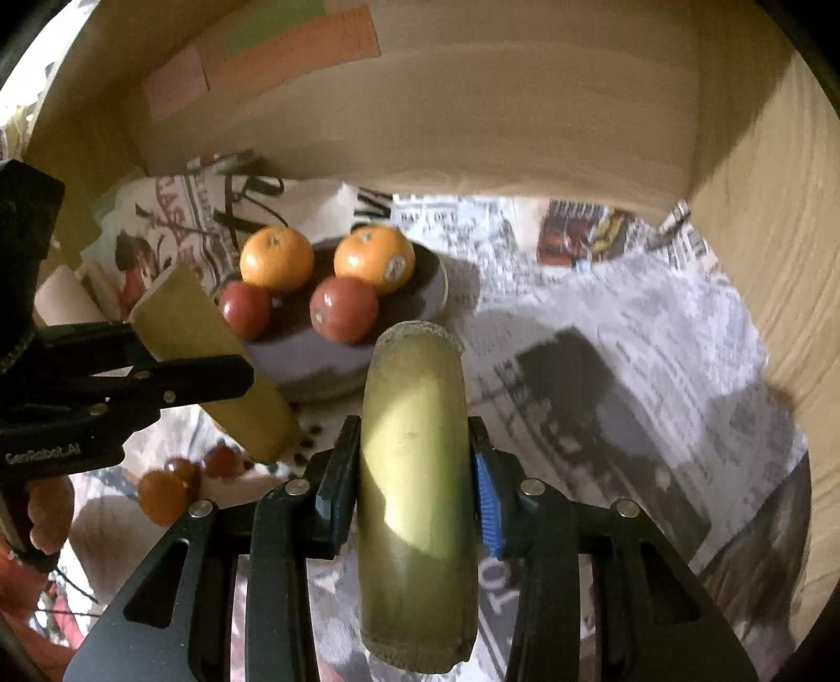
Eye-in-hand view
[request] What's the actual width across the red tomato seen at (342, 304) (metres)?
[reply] 0.046 metres
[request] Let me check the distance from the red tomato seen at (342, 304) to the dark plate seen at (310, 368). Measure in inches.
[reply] 2.0 inches
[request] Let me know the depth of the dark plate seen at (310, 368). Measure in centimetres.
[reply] 21.4 centimetres
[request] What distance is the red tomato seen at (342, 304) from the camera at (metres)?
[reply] 0.200 metres
